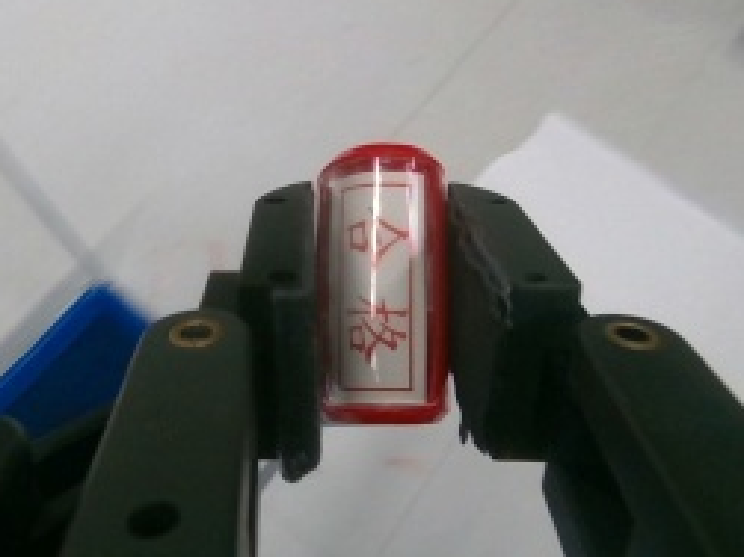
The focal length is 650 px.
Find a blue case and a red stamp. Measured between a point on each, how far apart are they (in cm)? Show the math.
Blue case: at (66, 362), depth ≈ 21.4 cm
Red stamp: at (383, 288), depth ≈ 10.5 cm
Gap across the image ≈ 10.0 cm
Depth gap = 21.4 - 10.5 = 10.9 cm
Distance = sqrt(gap across the image^2 + depth gap^2) = sqrt(10.0^2 + 10.9^2) = 14.8 cm
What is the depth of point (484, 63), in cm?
30.0
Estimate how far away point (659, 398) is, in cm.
6.8
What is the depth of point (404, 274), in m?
0.105
